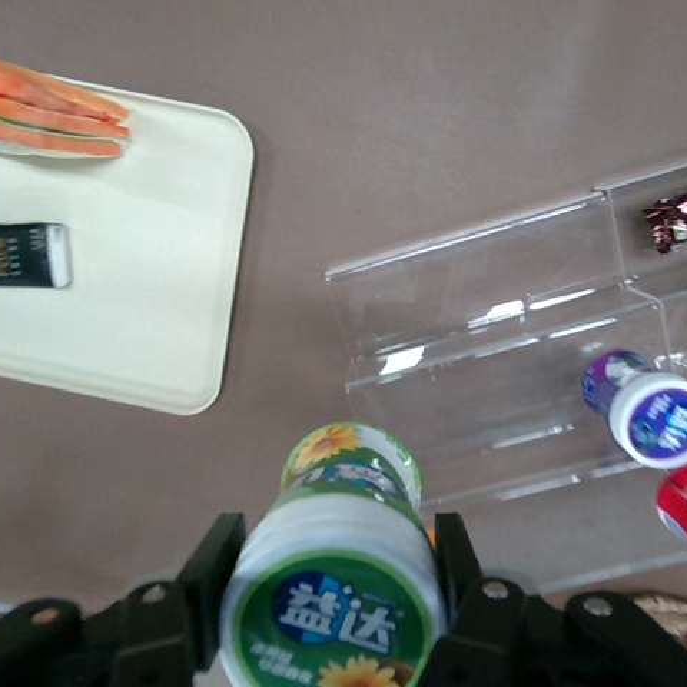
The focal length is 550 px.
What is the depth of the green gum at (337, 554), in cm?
13.0
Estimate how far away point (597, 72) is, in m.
0.435
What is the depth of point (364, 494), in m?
0.142
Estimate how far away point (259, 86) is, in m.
0.450
